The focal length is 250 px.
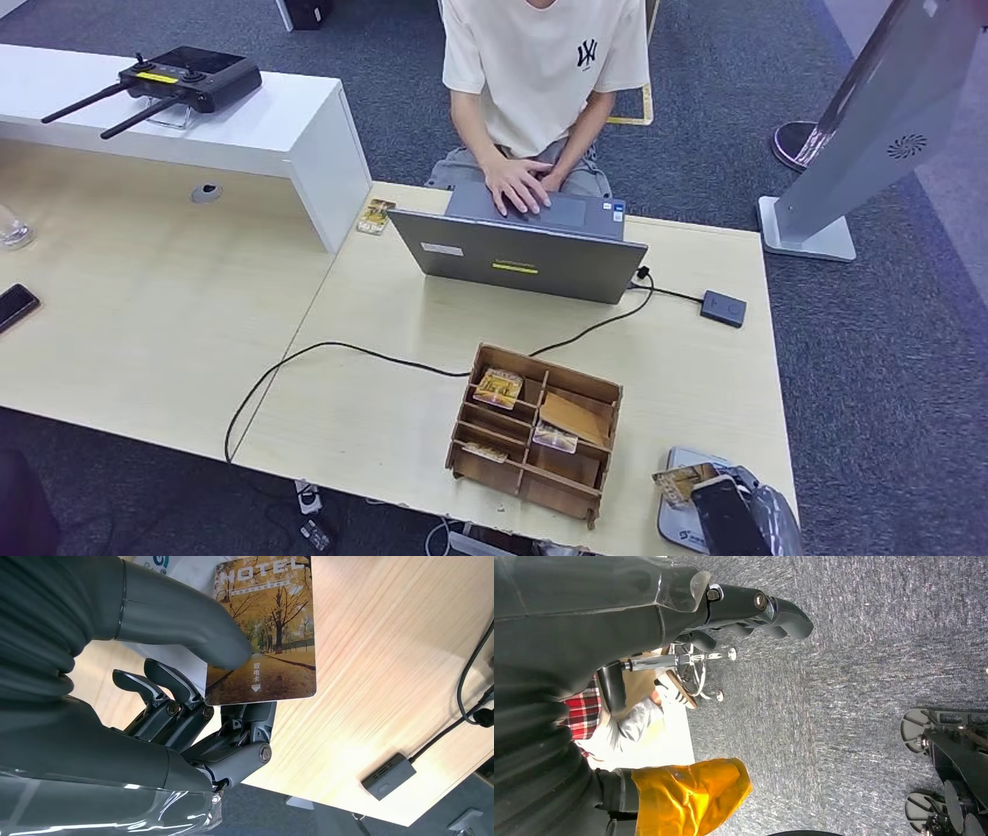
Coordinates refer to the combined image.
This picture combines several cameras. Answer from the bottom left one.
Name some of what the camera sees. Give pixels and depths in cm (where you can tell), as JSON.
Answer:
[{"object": "card reader", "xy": [389, 775], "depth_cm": 38.8}, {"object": "hotel room key", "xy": [271, 632]}]

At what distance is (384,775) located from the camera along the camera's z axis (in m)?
0.386
